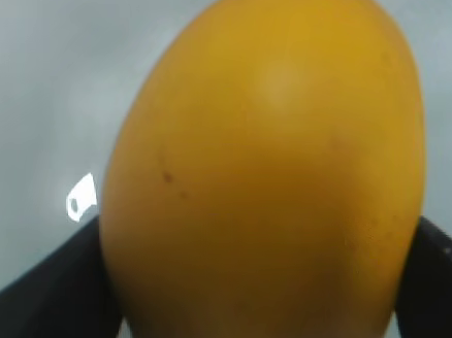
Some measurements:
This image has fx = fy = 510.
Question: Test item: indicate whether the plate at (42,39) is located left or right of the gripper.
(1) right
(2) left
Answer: 2

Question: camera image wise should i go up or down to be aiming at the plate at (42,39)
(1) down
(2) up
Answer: 2

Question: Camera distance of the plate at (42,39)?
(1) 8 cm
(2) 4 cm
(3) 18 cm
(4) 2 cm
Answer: 3

